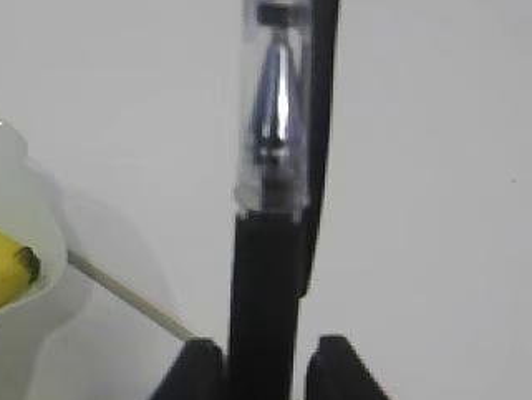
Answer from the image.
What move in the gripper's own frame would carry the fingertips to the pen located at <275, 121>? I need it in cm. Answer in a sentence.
The move that takes the tool tip to the pen located at <275, 121>, in its own frame, is 0.2 centimetres to the right, 4.0 centimetres up and 0.6 centimetres back.

